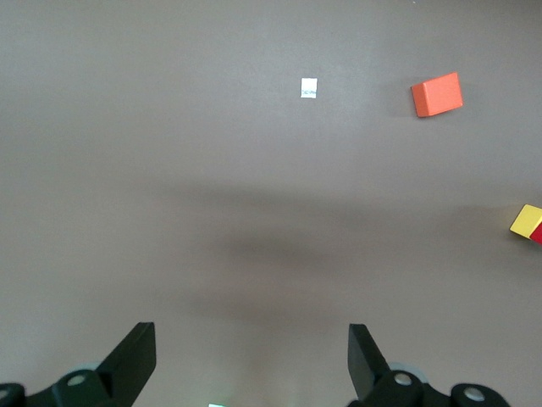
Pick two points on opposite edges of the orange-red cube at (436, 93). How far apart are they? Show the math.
True size ≈ 5.0 cm
Opposite edges: (432, 79), (442, 112)
Apparent size = sqrt((442 - 432)^2 + (112 - 79)^2) = 34 px
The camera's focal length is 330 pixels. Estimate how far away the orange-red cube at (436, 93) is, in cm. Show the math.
Distance = focal length * true size / apparent size = 330 * 5.0 / 34 = 48.5 cm
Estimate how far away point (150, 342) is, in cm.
14.6
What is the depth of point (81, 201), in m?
0.588
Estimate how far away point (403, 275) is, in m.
0.588
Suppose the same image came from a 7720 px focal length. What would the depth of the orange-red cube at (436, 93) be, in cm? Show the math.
Distance = focal length * true size / apparent size = 7720 * 5.0 / 34 = 1135.3 cm
